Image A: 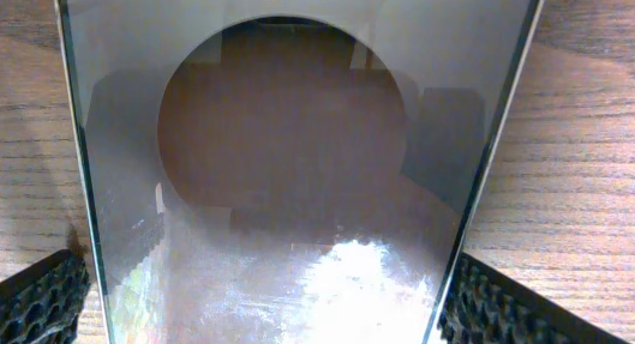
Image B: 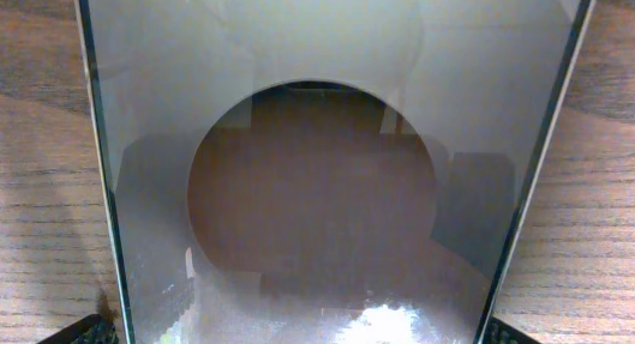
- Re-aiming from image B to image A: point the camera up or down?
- down
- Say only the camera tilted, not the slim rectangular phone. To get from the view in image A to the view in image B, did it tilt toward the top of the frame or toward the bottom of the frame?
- toward the top of the frame
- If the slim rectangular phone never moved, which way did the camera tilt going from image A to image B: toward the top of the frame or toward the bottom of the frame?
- toward the top of the frame
